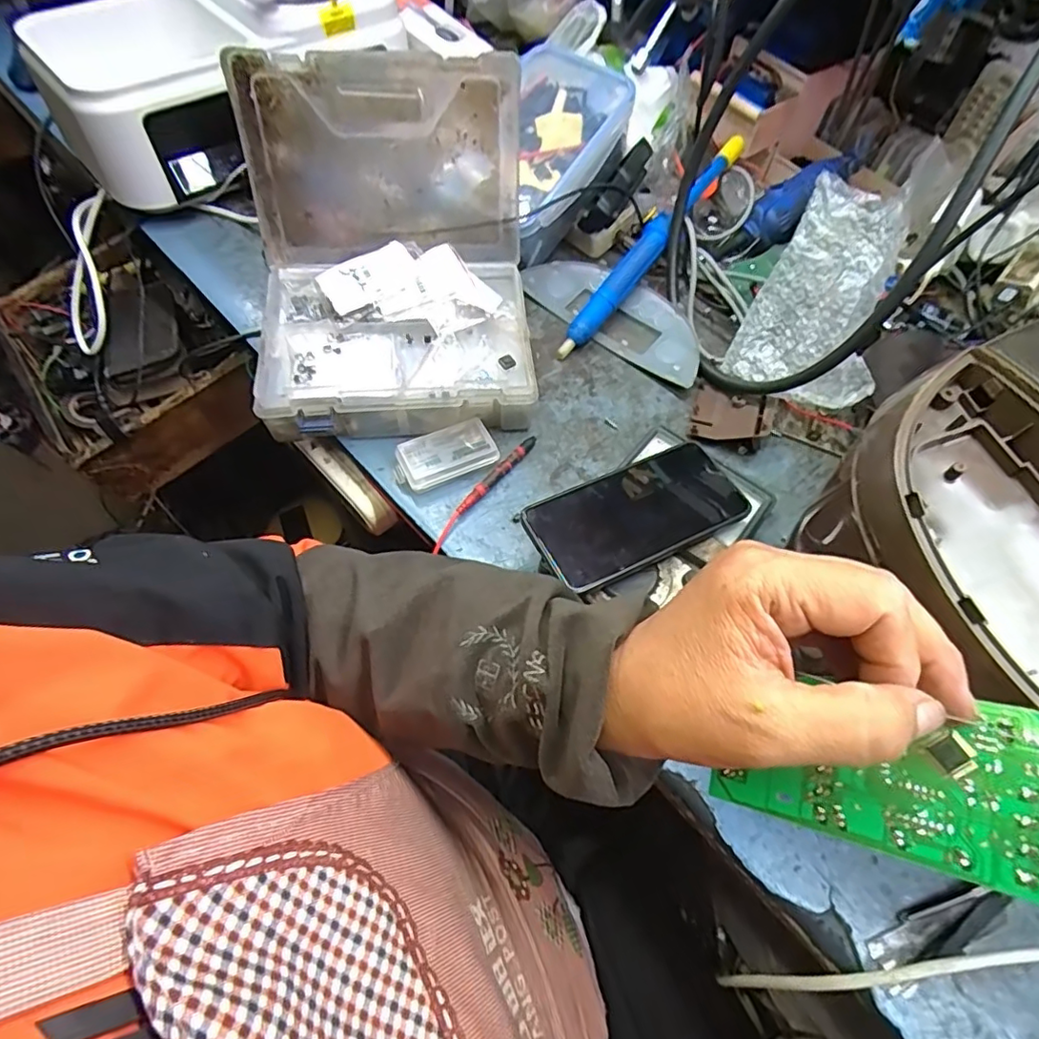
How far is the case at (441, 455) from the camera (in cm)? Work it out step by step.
Edges: (395, 475), (492, 437)
Physical size parallel to the image plane ≈ 8.9 cm
Size in the image = √((492 − 395)² + (475 − 437)²) = 104 px
Focal length ≈ 580 px
Depth = focal length × physical size ÷ size in the image = 580 × 8.9 ÷ 104 = 49.6 cm
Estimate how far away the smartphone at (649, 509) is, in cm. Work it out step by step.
Edges: (541, 557), (728, 477)
Physical size parallel to the image plane ≈ 14.9 cm
Size in the image = √((728 − 541)² + (557 − 477)²) = 203 px
Depth = focal length × physical size ÷ size in the image = 580 × 14.9 ÷ 203 = 42.6 cm
